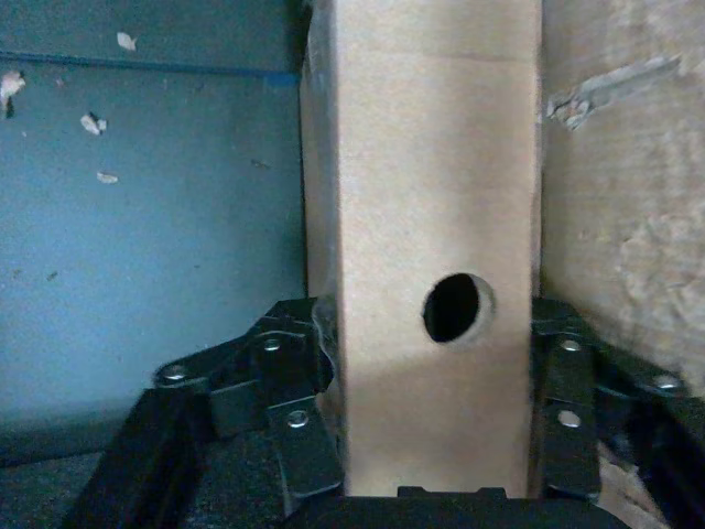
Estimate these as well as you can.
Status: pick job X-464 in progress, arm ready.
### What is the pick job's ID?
X-464

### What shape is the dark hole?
Round, slightly oval

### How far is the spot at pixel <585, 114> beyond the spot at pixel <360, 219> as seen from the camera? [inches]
Roughly 0.8 inches.

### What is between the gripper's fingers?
A brown cardboard box is between the fingers.

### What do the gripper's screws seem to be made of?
They seem to be made of metal.

